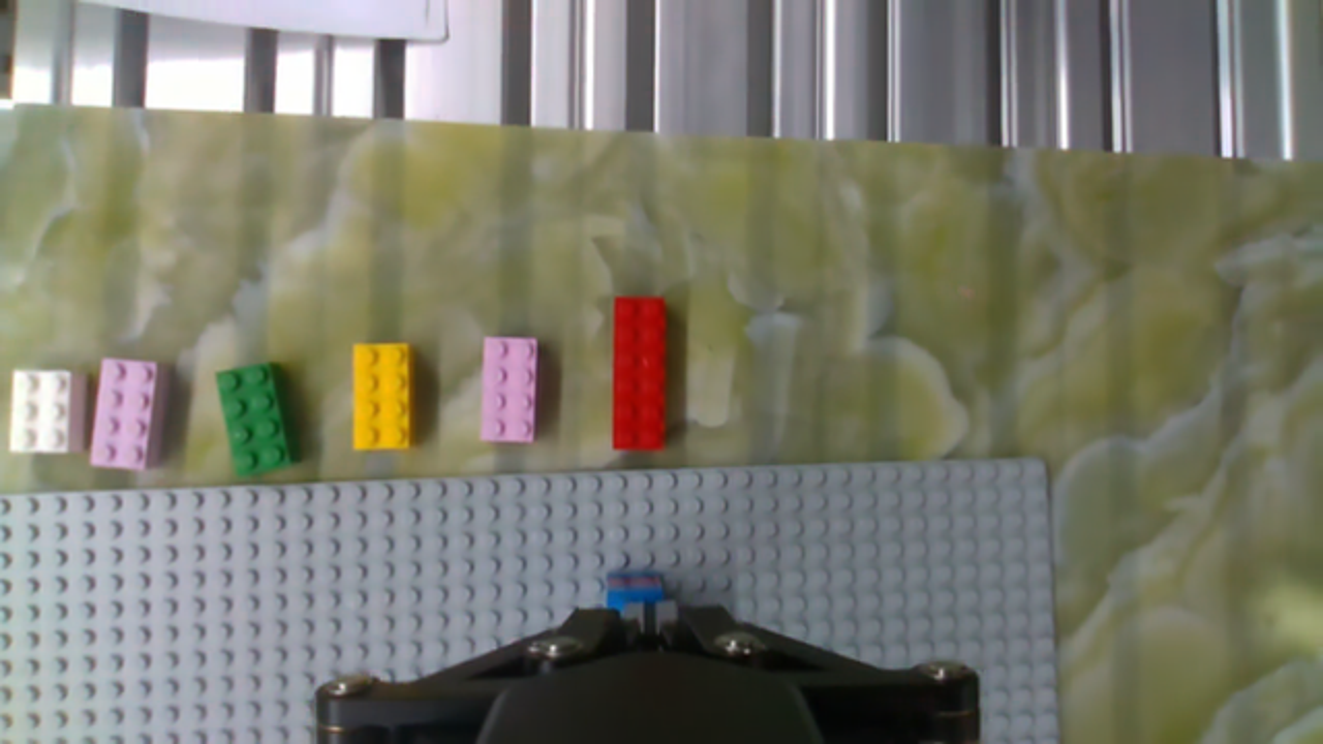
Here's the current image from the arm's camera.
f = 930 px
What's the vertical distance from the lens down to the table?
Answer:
It's 29.3 centimeters up.
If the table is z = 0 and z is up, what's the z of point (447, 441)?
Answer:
It's 0.0 centimeters up.
